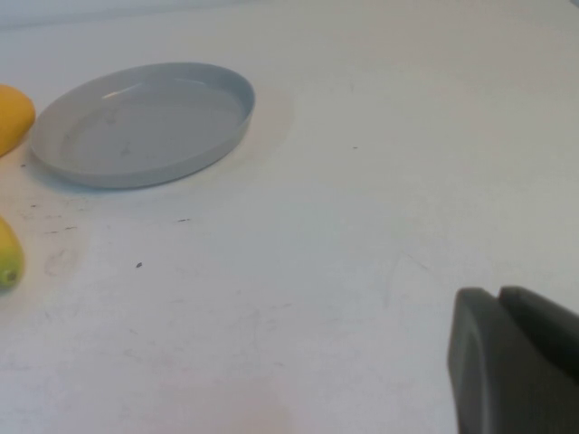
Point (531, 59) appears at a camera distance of 52.4 cm.
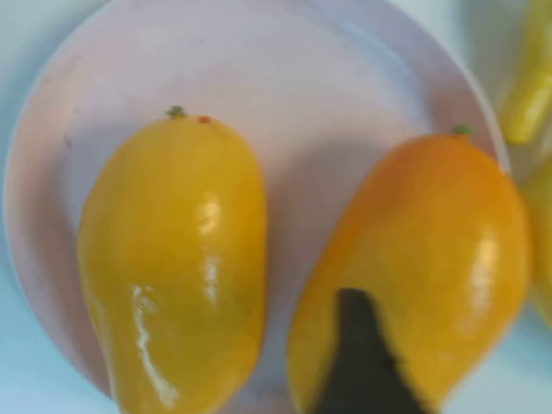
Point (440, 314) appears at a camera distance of 16.2 cm.
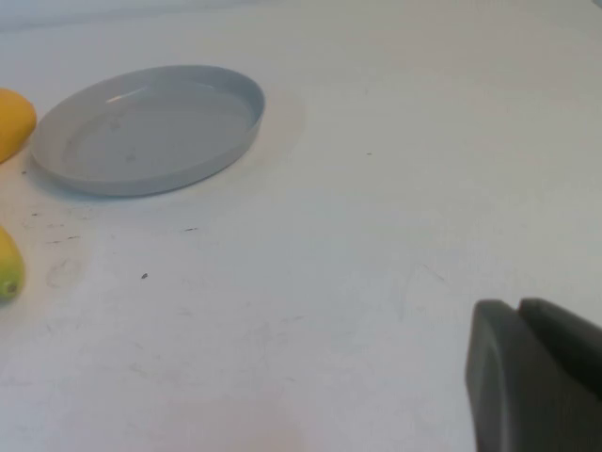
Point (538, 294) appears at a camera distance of 31.1 cm.
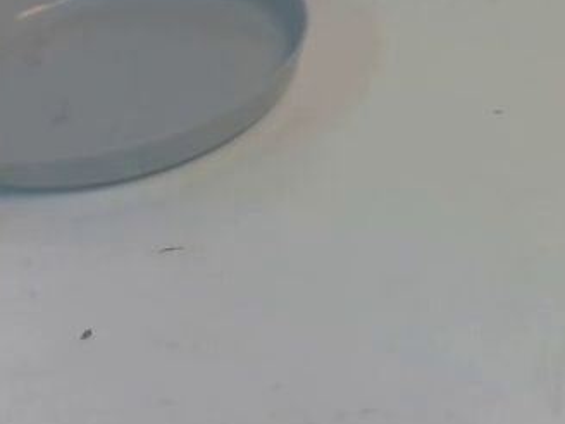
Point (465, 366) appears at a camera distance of 31.1 cm.
